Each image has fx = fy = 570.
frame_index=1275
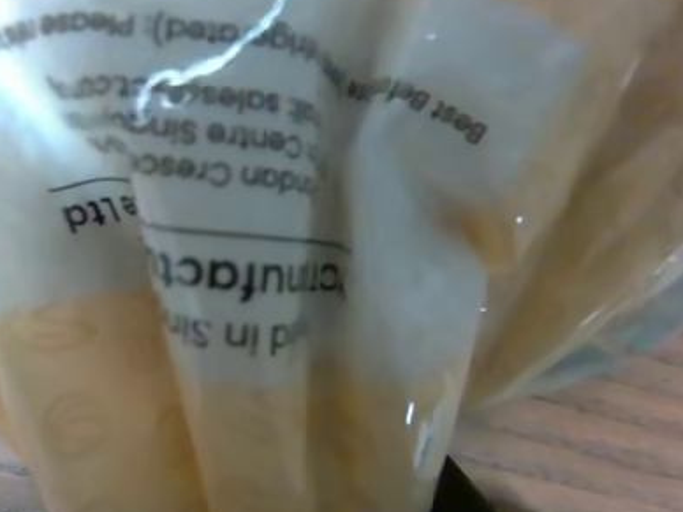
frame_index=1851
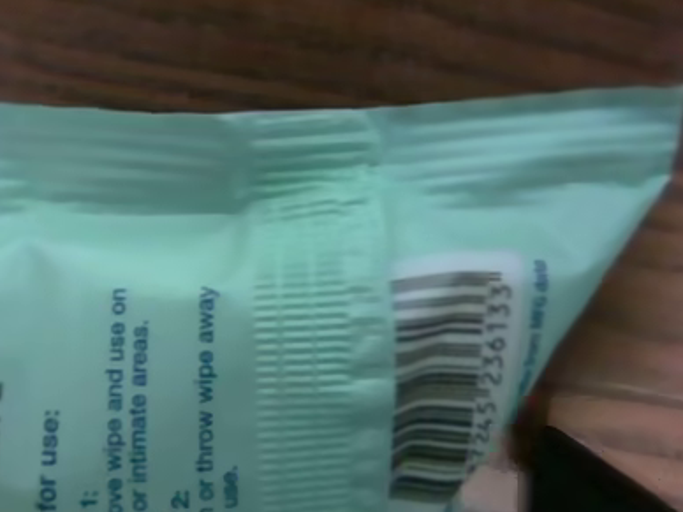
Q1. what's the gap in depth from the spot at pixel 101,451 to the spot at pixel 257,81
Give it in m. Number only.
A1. 0.028

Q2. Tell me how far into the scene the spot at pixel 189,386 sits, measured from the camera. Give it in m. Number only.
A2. 0.050

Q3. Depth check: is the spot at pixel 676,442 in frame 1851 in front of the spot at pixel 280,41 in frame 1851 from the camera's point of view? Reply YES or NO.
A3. NO.

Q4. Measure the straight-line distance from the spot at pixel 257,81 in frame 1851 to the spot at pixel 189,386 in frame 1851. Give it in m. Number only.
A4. 0.045

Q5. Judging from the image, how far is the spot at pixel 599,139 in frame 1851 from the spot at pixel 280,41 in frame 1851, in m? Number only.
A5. 0.041

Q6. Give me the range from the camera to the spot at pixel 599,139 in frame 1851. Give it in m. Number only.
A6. 0.061

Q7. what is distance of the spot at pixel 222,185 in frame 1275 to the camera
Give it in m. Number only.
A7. 0.064

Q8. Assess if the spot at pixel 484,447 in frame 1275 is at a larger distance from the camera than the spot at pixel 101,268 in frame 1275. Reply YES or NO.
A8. YES.

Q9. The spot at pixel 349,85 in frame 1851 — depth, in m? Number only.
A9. 0.080

